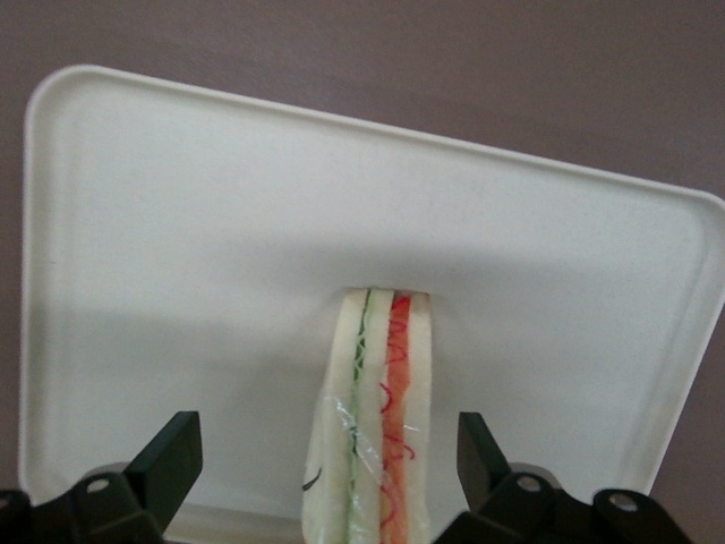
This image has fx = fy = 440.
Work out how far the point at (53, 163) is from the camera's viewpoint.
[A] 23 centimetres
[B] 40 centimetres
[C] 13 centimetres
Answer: [A] 23 centimetres
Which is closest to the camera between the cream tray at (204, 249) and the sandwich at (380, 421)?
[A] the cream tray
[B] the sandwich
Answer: [B] the sandwich
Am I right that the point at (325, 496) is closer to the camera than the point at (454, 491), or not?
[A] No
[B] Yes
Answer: [B] Yes
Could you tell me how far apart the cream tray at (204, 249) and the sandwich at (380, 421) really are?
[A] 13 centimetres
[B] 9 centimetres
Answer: [A] 13 centimetres
